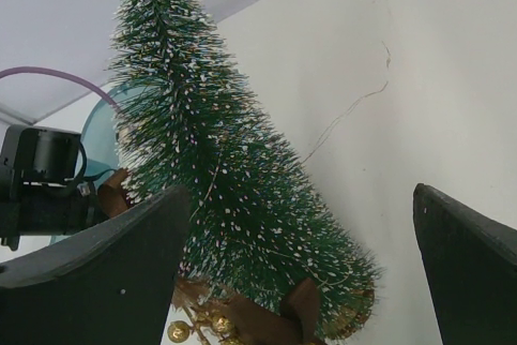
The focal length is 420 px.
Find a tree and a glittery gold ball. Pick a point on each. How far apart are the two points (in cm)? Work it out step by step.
Tree: at (265, 234), depth ≈ 23.1 cm
Glittery gold ball: at (223, 326), depth ≈ 23.5 cm
Difference across the image ≈ 5.8 cm
Depth difference = 23.5 - 23.1 = 0.4 cm
Straight-line distance = √(difference across the image² + depth difference²) = √(5.8² + 0.4²) = 5.8 cm
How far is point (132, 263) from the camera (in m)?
0.101
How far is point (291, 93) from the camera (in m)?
0.626
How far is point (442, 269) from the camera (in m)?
0.118
